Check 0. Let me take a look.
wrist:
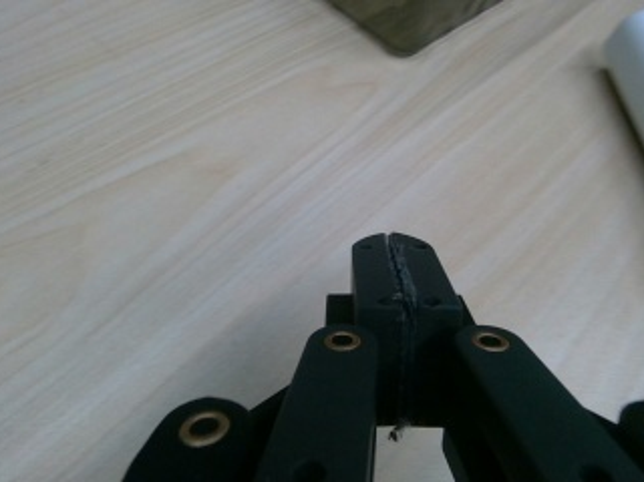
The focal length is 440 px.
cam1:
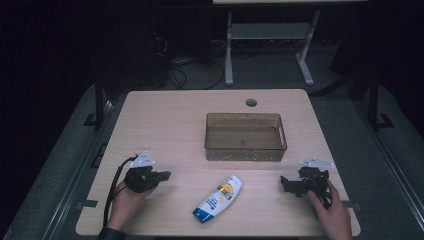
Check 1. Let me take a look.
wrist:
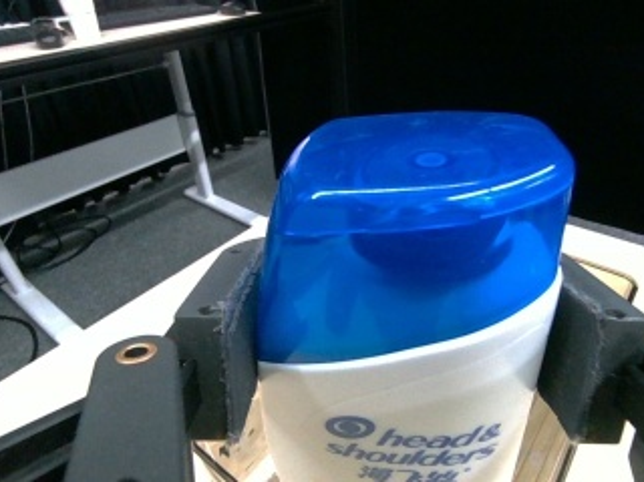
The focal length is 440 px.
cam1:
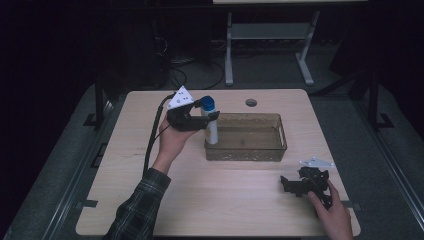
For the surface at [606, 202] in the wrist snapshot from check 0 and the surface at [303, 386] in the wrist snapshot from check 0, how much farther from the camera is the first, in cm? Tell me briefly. Something like 11.6 centimetres.
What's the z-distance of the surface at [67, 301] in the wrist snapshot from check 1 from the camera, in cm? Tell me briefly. Estimated at 146.0 centimetres.
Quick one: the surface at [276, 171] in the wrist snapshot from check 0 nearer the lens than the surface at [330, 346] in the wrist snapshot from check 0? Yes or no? no
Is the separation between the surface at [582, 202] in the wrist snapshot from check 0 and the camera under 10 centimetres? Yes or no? no
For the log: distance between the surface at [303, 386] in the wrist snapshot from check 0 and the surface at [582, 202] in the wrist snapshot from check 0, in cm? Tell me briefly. About 16.4 centimetres apart.
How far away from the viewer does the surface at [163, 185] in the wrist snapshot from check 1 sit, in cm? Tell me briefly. The camera is 208.5 centimetres from the surface at [163, 185] in the wrist snapshot from check 1.
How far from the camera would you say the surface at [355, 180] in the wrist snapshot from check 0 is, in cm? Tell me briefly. I'd say 17.2 centimetres.
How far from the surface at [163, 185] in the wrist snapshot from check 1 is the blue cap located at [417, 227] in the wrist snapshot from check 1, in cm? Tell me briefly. The distance is about 217.2 centimetres.
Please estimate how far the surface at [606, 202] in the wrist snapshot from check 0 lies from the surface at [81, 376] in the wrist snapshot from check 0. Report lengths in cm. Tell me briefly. Close to 20.3 centimetres.
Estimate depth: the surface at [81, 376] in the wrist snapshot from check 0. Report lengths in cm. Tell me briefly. 13.1 centimetres or so.
